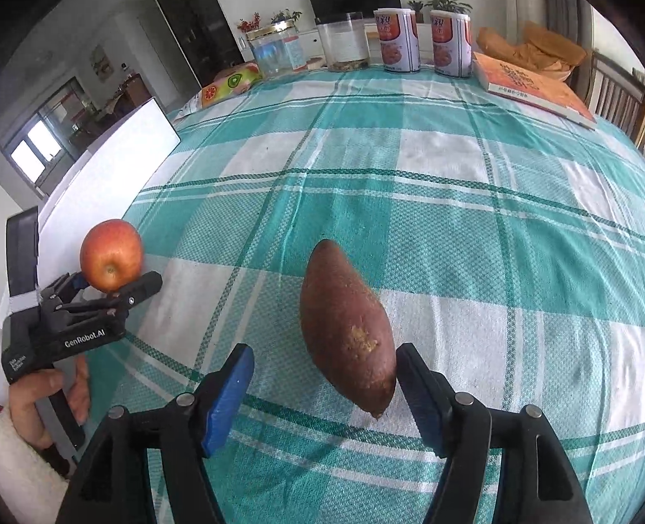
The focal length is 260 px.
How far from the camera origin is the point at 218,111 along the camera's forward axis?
0.39 m

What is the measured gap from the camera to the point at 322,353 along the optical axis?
9.6cm

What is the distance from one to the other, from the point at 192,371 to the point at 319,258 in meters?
0.11

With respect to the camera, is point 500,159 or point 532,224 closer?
point 532,224

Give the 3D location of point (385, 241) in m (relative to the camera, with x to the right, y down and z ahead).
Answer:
(0.039, -0.013, 0.156)

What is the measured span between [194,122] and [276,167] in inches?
12.41

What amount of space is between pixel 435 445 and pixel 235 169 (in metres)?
0.27

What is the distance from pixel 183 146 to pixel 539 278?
1.497 ft

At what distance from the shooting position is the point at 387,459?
9.0 centimetres

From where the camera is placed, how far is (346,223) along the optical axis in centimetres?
17.0

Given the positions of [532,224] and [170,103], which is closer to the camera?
[532,224]

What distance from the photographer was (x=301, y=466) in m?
0.10

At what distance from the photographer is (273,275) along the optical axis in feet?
0.52

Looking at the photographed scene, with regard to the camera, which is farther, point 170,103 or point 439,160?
point 170,103

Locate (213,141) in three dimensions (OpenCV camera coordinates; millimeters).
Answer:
(-149, -169, 306)

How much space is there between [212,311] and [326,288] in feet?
0.30

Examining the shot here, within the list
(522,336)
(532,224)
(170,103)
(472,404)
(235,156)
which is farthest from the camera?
(170,103)

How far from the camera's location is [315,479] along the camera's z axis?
91mm

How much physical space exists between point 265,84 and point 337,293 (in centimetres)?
48.1

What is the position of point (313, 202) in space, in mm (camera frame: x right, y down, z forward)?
(-7, -45, 188)

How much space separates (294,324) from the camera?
13.9 centimetres

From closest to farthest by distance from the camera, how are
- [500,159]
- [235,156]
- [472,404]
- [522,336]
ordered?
[472,404]
[522,336]
[500,159]
[235,156]

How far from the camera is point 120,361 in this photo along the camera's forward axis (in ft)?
0.50
